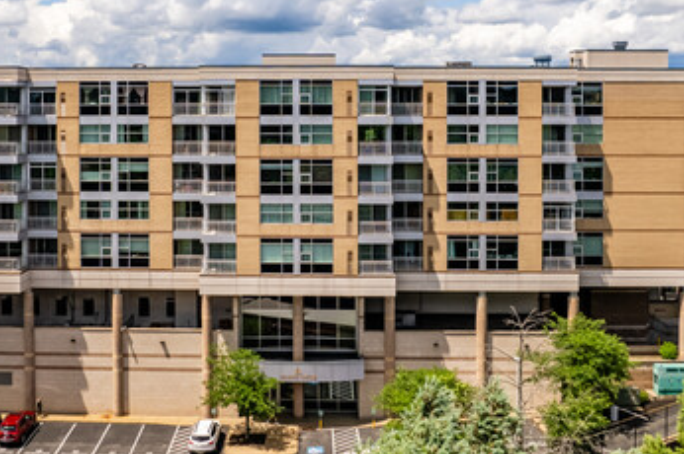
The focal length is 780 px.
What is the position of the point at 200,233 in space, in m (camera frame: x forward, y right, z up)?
(51.13, -9.23, -0.41)

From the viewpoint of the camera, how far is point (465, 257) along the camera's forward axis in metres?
51.4

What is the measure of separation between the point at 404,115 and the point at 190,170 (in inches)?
571

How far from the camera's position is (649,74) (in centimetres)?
5161

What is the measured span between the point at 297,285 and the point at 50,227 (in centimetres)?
1727

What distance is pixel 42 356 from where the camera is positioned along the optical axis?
52.4m

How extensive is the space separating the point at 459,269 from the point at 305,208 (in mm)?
10828

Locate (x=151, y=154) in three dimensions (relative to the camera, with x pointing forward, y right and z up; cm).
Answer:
(5124, -1261, 478)

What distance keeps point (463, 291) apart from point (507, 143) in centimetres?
1004

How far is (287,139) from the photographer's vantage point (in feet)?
161

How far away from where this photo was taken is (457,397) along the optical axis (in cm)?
3207

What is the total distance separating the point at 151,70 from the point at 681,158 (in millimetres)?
35416

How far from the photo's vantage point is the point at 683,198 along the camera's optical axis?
5244 centimetres

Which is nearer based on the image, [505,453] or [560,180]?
[505,453]

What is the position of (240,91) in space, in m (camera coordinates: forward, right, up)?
(48.74, -6.42, 8.55)

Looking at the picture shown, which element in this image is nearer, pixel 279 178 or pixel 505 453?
pixel 505 453

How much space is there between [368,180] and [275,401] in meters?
15.6

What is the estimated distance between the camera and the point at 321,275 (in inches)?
1955

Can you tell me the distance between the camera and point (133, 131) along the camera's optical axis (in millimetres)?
51171

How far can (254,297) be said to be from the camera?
5146 centimetres
